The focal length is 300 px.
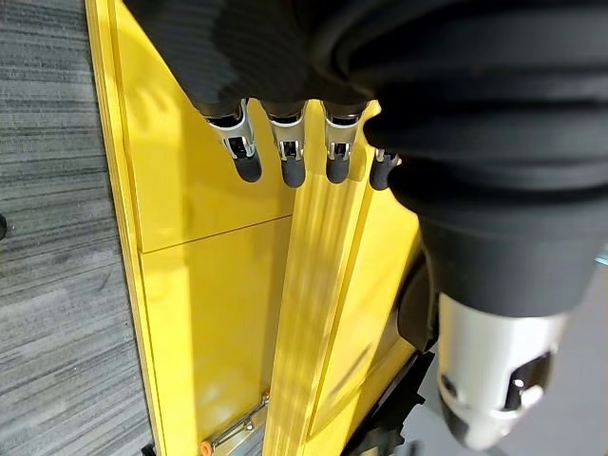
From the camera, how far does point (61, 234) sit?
0.56 meters

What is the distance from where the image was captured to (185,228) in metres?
0.53

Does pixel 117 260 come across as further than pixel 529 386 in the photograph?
Yes

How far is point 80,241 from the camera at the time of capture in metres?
0.59

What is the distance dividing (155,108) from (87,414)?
777mm

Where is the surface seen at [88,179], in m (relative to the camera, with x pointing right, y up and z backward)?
(-0.416, 0.124, -0.561)

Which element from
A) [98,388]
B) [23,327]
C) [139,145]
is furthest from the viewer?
[98,388]

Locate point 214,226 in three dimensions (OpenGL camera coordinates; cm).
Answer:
(-18.5, 3.6, -57.2)

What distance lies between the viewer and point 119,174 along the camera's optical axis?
417 mm

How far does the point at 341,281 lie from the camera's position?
0.691 ft

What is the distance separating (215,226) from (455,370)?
550 millimetres

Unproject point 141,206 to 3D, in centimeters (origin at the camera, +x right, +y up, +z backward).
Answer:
(-25.7, 5.8, -45.2)

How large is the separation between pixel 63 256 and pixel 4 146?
21.2 centimetres

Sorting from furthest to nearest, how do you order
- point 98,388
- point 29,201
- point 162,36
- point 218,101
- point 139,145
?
1. point 98,388
2. point 29,201
3. point 139,145
4. point 218,101
5. point 162,36

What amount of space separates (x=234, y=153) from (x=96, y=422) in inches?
37.64

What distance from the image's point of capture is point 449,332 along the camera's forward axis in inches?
2.77

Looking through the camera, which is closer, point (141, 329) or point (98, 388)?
point (141, 329)

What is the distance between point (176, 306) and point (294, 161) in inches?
20.55

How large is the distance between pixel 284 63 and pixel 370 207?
5.08 inches

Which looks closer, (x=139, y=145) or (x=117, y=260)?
(x=139, y=145)

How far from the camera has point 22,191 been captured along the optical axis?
49.3 cm

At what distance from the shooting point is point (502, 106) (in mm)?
44

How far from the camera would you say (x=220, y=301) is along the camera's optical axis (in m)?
0.67
